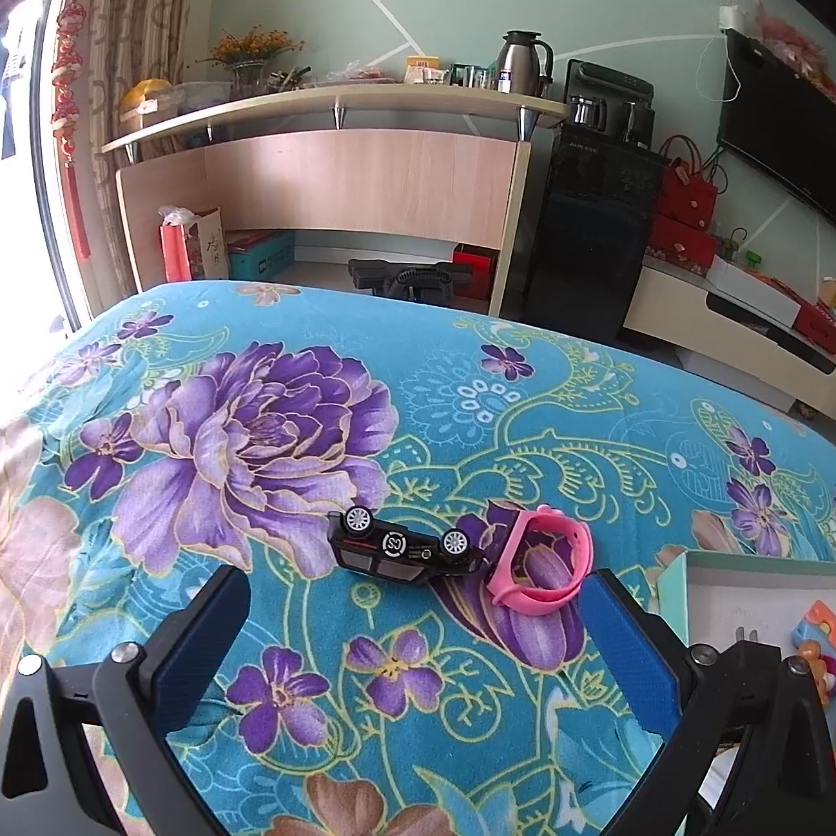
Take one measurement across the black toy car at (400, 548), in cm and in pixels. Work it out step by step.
Real size: about 6.7 cm
Edges: (329, 532), (478, 566)
Apparent size = sqrt((478 - 329)^2 + (566 - 532)^2) = 153 px
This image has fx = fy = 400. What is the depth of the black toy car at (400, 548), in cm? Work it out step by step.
Distance = focal length * real size / apparent size = 400 * 6.7 / 153 = 17.5 cm
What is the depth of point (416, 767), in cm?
12.1
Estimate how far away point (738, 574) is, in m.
0.170
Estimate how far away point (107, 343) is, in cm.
30.8
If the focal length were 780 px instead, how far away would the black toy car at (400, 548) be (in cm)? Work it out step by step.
Distance = focal length * real size / apparent size = 780 * 6.7 / 153 = 34.2 cm
